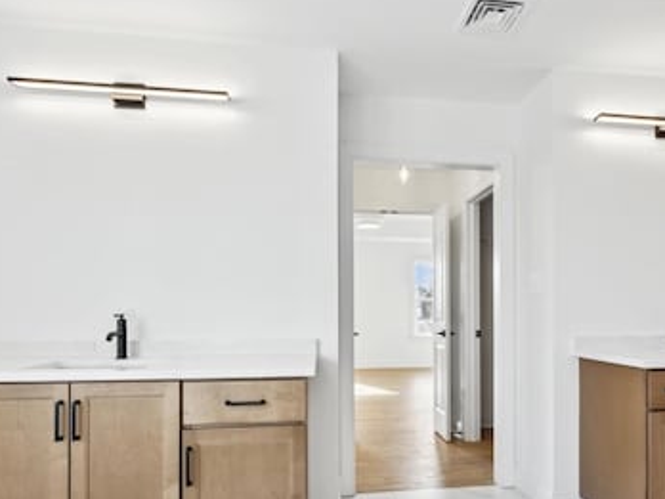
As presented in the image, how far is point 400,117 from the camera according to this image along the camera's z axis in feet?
11.9

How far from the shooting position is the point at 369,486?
3.61 metres

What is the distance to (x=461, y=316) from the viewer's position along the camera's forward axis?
189 inches

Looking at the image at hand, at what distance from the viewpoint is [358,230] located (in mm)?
10613

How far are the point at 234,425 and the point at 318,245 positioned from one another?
1016mm

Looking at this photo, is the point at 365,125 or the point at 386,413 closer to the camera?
the point at 365,125

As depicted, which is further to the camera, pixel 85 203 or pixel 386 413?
pixel 386 413

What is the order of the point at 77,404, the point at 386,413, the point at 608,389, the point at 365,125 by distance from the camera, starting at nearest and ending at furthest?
the point at 77,404, the point at 608,389, the point at 365,125, the point at 386,413

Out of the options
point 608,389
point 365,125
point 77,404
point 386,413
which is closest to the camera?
point 77,404

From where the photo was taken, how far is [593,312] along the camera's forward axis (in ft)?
9.98

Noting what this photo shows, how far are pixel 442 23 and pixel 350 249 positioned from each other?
1325 millimetres

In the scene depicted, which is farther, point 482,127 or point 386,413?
point 386,413

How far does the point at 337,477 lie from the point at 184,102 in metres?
1.98

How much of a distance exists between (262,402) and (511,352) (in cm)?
193

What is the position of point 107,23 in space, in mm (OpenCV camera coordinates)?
(-992, -998, 2842)

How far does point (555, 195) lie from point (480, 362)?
2160 millimetres

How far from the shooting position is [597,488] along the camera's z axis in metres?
2.79

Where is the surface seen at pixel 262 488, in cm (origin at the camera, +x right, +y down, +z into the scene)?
(-26, 91, 219)

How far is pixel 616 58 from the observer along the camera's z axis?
3040 millimetres

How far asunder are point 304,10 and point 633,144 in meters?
1.88

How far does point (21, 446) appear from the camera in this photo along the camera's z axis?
2.13 m

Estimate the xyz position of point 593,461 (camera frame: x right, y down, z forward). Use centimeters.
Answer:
(135, 109, 284)

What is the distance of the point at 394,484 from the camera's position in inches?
143
